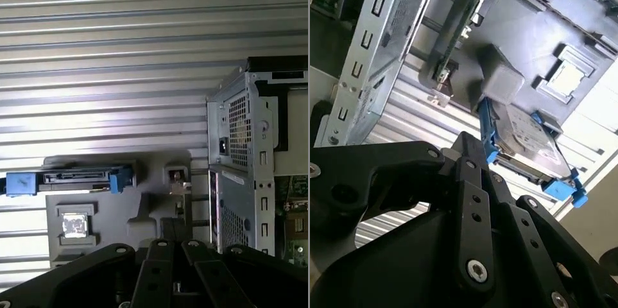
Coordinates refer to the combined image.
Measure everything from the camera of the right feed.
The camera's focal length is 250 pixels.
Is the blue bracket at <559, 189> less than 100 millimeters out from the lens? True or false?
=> false
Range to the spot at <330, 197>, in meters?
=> 0.07
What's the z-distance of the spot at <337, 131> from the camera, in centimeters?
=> 20
